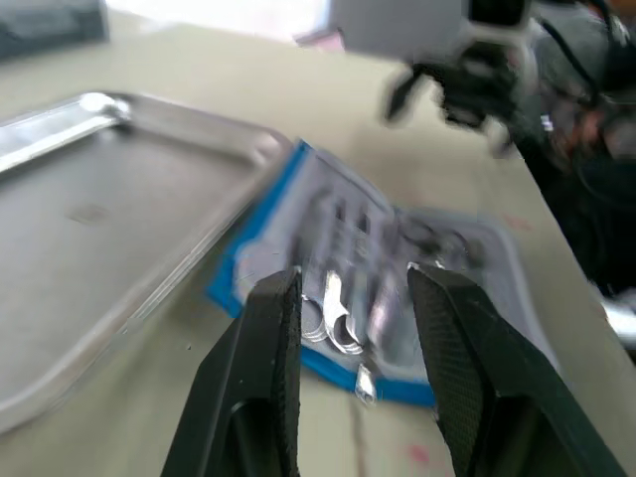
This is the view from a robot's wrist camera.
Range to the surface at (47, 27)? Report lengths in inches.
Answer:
It's 20.7 inches away.
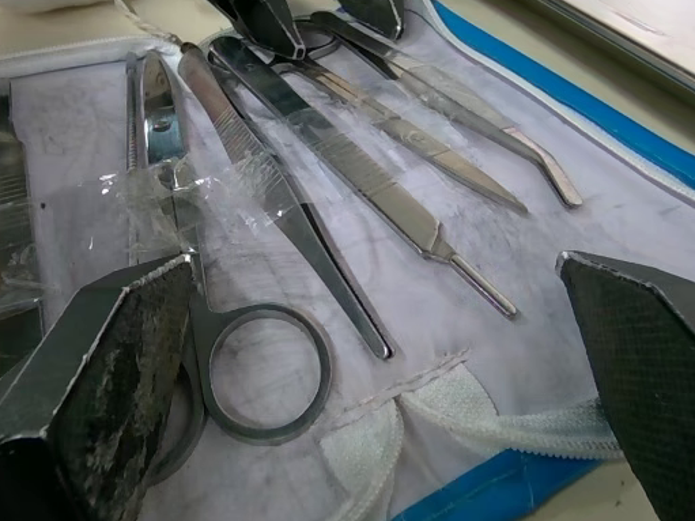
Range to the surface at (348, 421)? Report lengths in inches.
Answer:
It's 3.7 inches away.
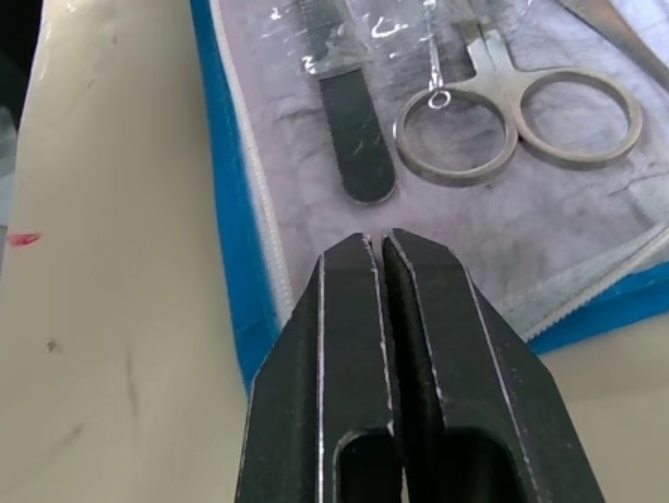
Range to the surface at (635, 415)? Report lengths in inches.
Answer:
It's 3.6 inches away.
